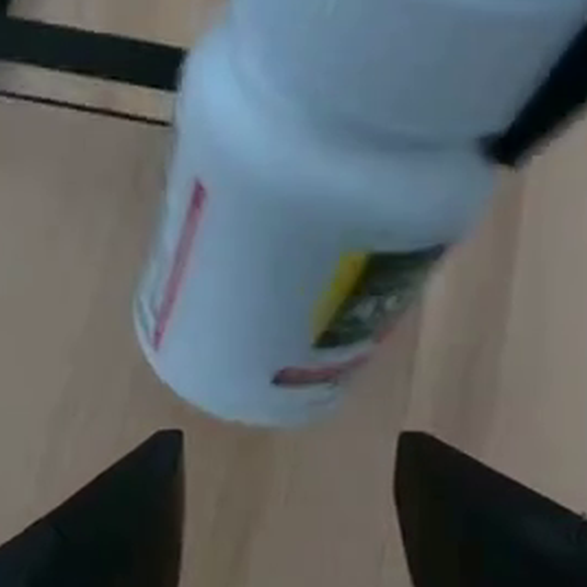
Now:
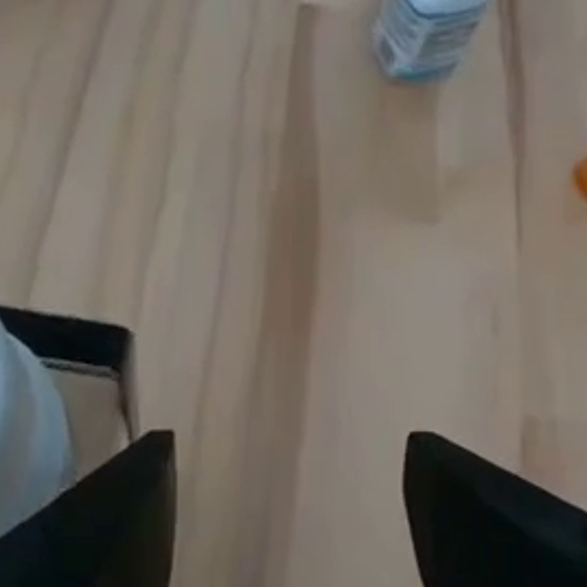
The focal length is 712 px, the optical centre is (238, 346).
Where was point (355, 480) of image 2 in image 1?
[566, 327]
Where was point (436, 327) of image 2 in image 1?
out of view
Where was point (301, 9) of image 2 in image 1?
out of view
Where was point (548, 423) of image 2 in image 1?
out of view
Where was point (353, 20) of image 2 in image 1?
out of view
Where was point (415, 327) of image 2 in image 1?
out of view
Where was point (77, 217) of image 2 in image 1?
hidden
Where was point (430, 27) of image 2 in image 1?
out of view
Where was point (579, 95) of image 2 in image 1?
out of view
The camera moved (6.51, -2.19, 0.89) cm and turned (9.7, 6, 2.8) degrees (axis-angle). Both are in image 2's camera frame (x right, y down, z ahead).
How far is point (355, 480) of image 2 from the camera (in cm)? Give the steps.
Same point in image 1: (566, 327)
Lens distortion: small
Without the rotation = (566, 327) rotated by (-9.7, -6, -2.8) degrees = (483, 433)
Shift in x = 483 − 355 = 128 px
Pixels from centre = 483 − 238 = 245 px
Depth = (focal length × move right − pixels from centre × move ahead) / shift = (712 × 6.51 − 245 × 0.89) / 128 = (4635.12 − 218.05) / 128 = 4417.07 / 128 = 34.5 cm
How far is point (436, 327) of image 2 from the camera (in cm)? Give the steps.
Same point in image 1: out of view, so can't triangulate
Depth ≈ 37.5 cm
